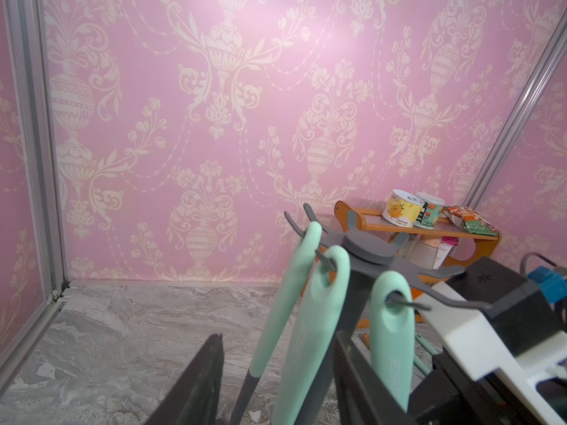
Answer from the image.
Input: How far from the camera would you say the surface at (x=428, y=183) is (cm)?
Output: 78.0 centimetres.
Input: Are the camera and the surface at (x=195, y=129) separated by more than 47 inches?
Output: No.
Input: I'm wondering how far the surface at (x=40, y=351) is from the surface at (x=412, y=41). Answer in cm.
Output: 99.0 centimetres.
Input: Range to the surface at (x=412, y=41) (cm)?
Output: 58.8 centimetres.
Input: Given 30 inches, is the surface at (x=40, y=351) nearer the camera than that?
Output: Yes.
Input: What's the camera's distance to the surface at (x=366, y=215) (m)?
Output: 0.576 metres.
